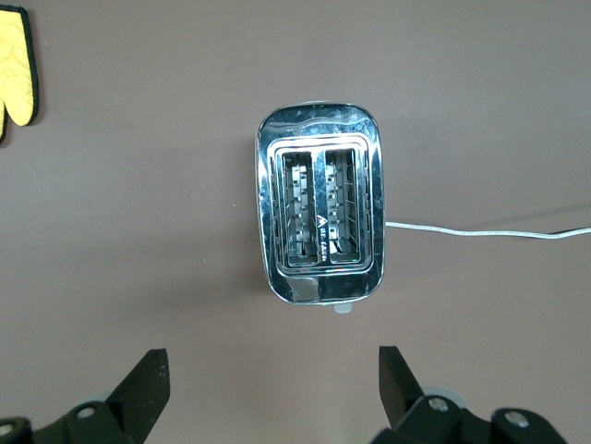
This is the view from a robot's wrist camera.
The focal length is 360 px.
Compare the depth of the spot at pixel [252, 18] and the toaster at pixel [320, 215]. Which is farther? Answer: spot at pixel [252, 18]
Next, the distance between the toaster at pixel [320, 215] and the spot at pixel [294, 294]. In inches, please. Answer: 4.1
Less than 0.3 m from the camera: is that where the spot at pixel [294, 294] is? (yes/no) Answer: no
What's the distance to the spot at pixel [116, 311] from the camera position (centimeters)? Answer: 63.9
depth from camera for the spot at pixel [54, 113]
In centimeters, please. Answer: 59.4
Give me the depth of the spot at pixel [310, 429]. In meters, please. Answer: 0.671
